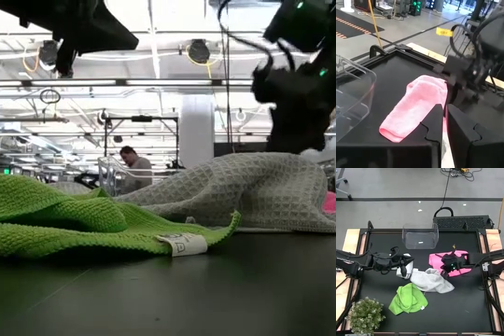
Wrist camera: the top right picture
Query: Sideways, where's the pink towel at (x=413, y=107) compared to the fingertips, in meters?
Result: Left 0.060 m
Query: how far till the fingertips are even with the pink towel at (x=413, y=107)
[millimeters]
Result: 286 mm
